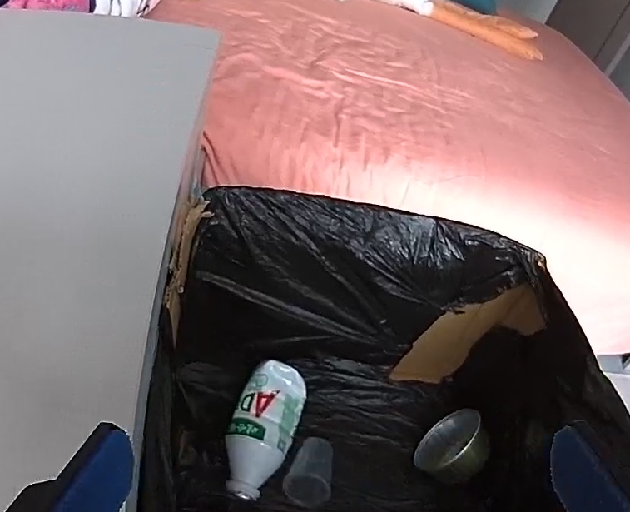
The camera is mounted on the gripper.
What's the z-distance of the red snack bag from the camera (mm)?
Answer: Not in frame.
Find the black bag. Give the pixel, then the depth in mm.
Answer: (369, 265), 440 millimetres
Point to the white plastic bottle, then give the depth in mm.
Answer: (263, 425), 450 millimetres
